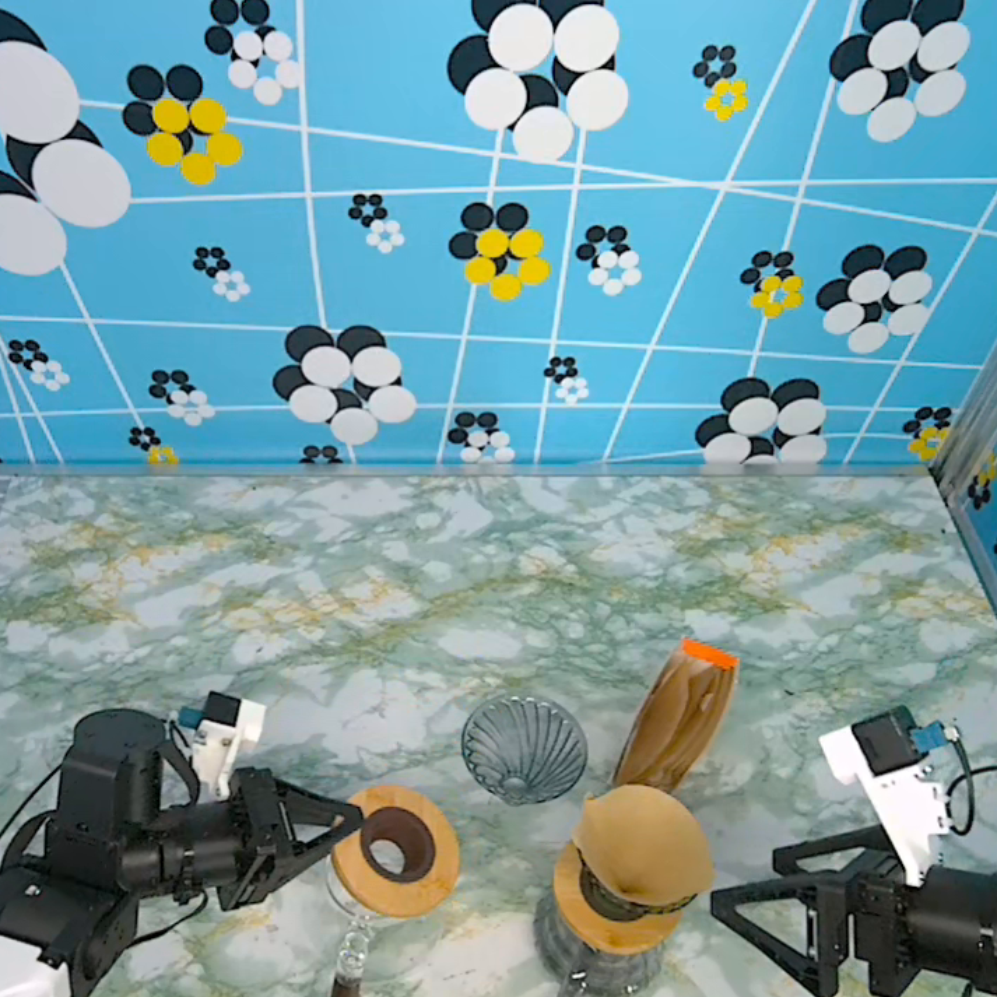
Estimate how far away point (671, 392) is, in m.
1.189
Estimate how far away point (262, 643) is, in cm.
107.5
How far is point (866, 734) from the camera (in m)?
0.582
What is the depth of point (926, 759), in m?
0.572
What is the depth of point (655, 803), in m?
0.777
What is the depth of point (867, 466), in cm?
124.3
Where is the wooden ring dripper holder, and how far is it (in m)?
(613, 929), 0.781 m
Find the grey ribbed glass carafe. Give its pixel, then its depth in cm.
(582, 966), 79.2 cm
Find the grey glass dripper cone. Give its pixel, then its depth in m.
(519, 748), 0.952 m
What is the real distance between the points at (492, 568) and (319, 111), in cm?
49.8
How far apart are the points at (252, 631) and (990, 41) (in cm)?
86.7
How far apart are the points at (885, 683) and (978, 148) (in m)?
0.516
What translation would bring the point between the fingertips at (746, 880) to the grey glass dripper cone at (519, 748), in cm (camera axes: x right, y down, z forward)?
-10.4, -2.6, 31.0
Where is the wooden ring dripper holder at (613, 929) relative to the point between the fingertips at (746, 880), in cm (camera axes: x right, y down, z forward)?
-5.4, 8.0, 13.8
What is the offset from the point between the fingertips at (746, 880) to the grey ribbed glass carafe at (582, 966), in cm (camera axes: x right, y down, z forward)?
-7.5, 11.3, 14.9
